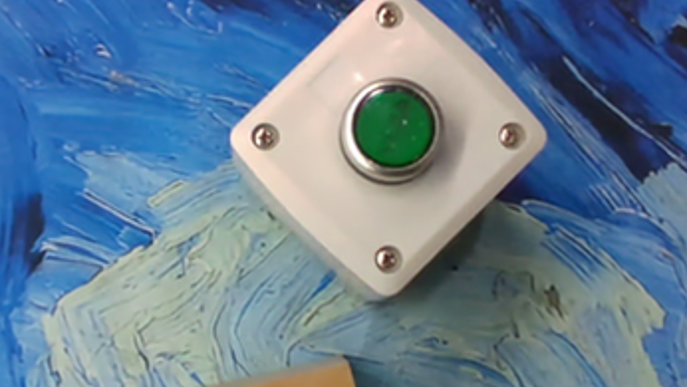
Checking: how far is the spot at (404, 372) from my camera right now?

Depth: 0.33 metres.

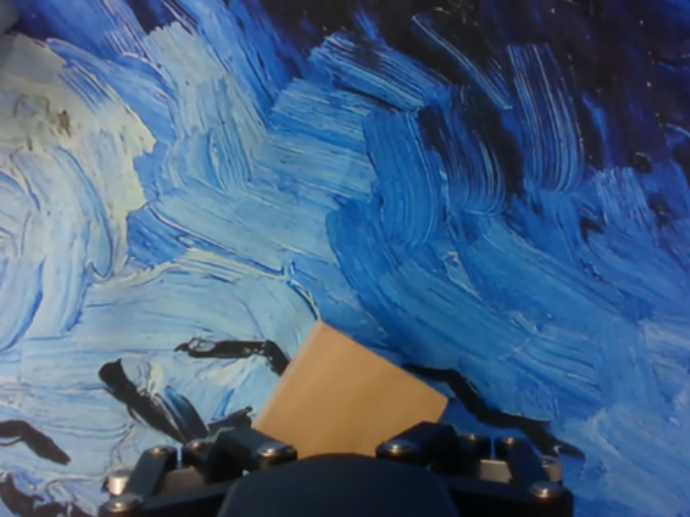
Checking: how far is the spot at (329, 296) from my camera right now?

Depth: 0.30 metres.

